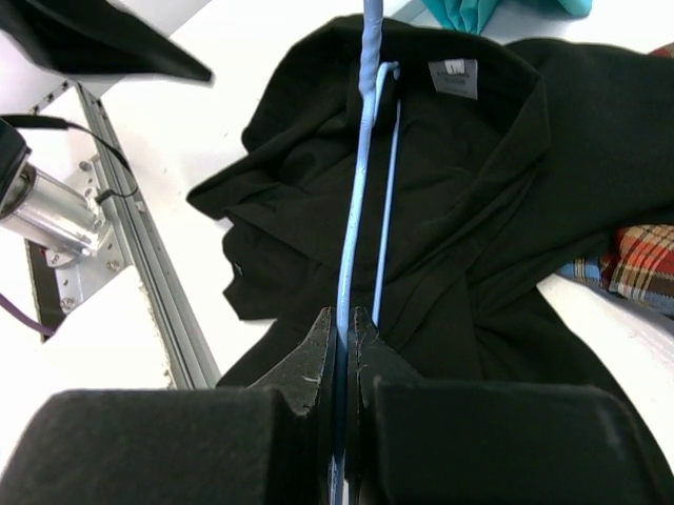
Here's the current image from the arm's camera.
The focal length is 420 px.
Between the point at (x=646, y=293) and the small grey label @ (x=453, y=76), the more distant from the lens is the small grey label @ (x=453, y=76).
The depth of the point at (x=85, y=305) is 403 millimeters.
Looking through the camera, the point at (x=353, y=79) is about 277 millimeters away.
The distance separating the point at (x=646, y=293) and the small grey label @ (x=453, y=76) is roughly 165 millimeters.
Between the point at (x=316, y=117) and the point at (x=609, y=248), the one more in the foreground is the point at (x=609, y=248).
